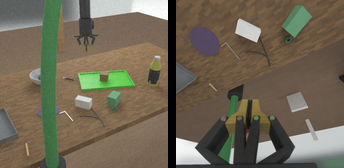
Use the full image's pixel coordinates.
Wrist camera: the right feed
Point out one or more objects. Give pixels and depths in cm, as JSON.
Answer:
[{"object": "coaster", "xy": [204, 41], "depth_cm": 33.1}, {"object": "block", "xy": [247, 30], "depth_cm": 28.1}, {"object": "hex key", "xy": [226, 43], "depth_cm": 34.1}, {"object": "nut", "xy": [289, 40], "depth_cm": 34.6}]

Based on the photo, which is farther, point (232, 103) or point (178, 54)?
point (232, 103)

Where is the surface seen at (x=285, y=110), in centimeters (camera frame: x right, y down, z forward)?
(67.9, 73.3, 239.4)

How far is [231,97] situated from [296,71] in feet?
4.322

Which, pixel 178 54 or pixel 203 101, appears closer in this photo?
pixel 178 54

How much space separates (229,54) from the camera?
0.374m

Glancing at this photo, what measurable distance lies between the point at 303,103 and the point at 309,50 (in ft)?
5.013

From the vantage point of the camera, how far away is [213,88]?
0.504 meters

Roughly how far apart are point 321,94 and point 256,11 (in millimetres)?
2243

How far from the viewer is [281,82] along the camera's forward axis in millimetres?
1678

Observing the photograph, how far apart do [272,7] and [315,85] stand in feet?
6.108

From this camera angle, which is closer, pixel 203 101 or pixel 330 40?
pixel 330 40

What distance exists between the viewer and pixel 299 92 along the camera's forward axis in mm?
1879

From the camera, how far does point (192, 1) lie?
0.857 feet

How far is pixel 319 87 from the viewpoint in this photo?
1.836 metres

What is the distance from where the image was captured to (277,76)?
1.571 m

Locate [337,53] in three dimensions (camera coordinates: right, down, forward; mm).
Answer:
(1152, -451, 1340)

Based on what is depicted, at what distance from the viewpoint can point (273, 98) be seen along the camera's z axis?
201.1 centimetres
